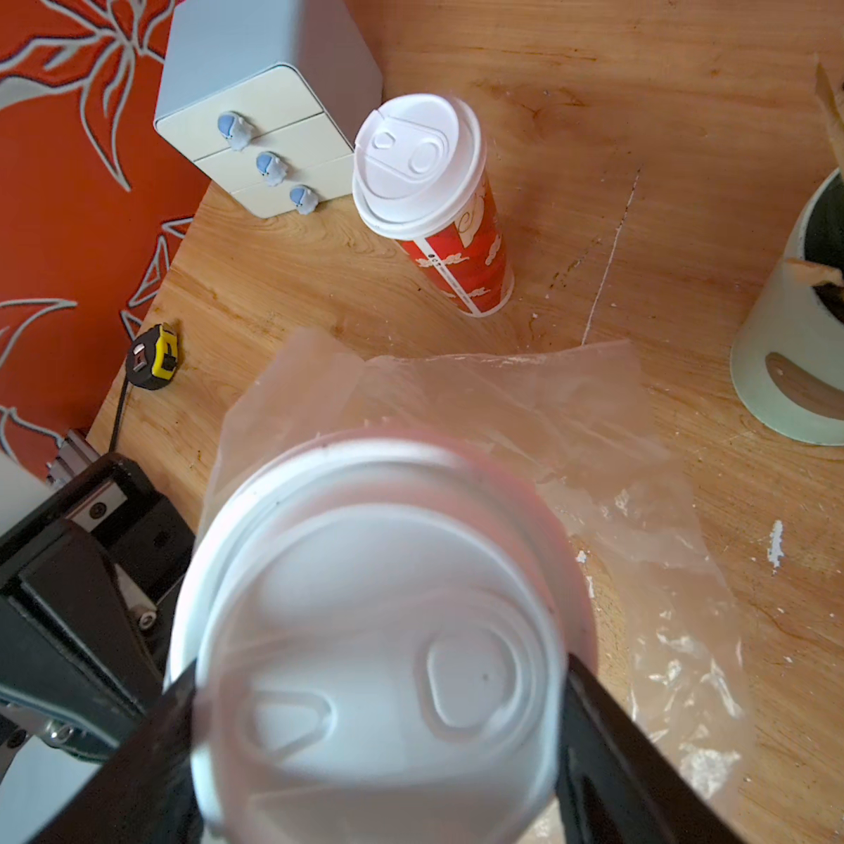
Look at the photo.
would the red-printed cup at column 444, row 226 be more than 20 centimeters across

no

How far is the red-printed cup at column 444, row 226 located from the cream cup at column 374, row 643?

25.6 centimeters or so.

